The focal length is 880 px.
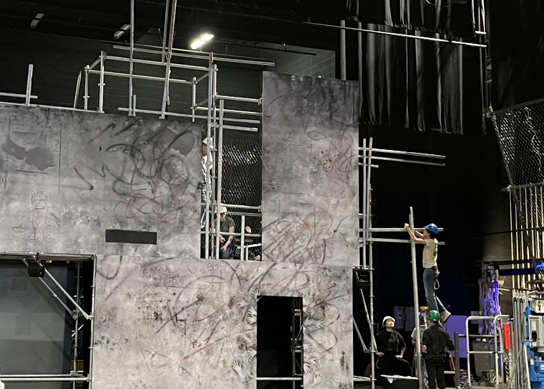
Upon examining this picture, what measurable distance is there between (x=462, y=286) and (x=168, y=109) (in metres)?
9.74

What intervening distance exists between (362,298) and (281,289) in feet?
6.87

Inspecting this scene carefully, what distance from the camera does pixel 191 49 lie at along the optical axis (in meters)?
18.2

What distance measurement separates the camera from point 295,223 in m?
14.4

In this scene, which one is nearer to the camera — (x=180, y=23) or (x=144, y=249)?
(x=144, y=249)

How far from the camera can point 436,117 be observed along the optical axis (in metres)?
17.8

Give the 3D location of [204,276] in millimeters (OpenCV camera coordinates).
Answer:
(-1054, 1278, 13798)

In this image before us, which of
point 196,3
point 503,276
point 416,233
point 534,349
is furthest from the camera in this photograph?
point 503,276

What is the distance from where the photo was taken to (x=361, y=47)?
17.8 meters

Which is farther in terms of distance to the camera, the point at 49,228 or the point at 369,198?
the point at 369,198

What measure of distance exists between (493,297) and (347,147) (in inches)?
183

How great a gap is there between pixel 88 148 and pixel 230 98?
259cm

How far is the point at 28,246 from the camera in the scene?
12.9 metres

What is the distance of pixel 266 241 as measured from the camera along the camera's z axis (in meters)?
14.3

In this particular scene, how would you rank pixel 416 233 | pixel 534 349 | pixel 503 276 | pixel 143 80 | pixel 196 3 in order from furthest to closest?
pixel 503 276
pixel 143 80
pixel 196 3
pixel 416 233
pixel 534 349

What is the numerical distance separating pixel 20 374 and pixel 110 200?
122 inches

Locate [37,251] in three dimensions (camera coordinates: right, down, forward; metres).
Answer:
(-3.47, 0.85, 12.91)

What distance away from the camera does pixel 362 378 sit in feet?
49.7

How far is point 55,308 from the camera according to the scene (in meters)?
14.0

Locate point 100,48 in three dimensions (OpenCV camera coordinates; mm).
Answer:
(-3569, -3025, 18288)

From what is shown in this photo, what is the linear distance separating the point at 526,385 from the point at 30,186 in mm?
7410

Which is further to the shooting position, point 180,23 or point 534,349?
point 180,23

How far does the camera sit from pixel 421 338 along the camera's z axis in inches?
469
